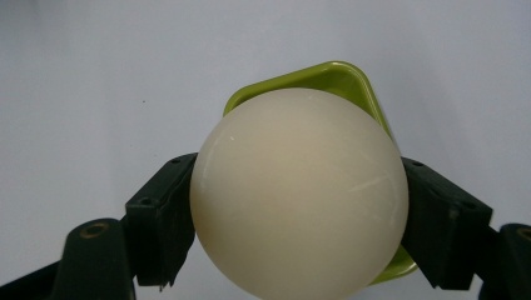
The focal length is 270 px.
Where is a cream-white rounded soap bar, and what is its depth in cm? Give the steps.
Location: (299, 190)
Edges: (190, 194), (407, 194)
Size in pixels = 407 - 190 = 217 px
Actual size ≈ 6.2 cm
Depth = focal length × actual size / size in pixels = 270 × 6.2 / 217 = 7.7 cm
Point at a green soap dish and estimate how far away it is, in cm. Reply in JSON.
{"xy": [335, 78], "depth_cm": 17.1}
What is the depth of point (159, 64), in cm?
22.2
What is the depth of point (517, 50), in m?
0.19
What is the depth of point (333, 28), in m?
0.21
